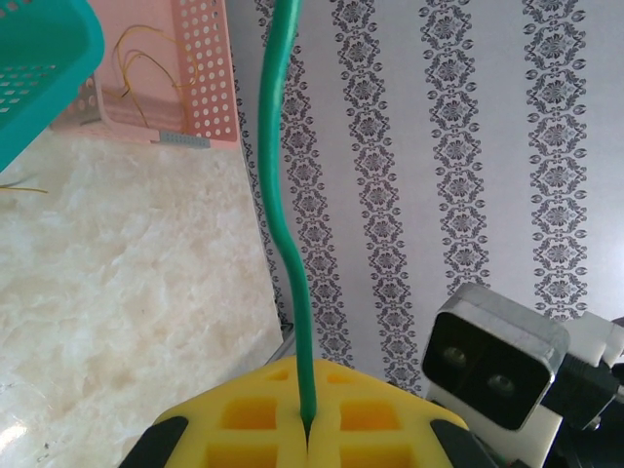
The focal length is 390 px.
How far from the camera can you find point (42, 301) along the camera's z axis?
0.346 m

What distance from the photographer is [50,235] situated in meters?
0.356

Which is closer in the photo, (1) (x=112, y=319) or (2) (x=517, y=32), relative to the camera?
(1) (x=112, y=319)

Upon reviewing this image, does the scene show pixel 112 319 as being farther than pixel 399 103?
No

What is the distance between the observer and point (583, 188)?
1.809ft

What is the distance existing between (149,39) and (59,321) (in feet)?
1.150

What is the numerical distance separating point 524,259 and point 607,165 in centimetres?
17.5

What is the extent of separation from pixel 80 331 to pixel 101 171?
16.8 cm

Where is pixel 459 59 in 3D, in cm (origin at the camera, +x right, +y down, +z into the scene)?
(22.9, -26.4, 56.6)

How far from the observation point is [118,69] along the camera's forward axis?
17.04 inches

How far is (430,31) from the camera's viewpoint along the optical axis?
57.1 centimetres

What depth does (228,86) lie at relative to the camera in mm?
502

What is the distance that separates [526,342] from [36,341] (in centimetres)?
38.4

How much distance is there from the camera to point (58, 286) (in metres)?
0.361

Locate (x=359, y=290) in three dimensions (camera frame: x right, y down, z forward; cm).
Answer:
(10.4, 10.2, 74.1)

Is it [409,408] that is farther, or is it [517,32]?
[517,32]

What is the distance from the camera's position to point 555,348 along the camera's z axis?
0.425ft

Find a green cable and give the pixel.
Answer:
(271,196)
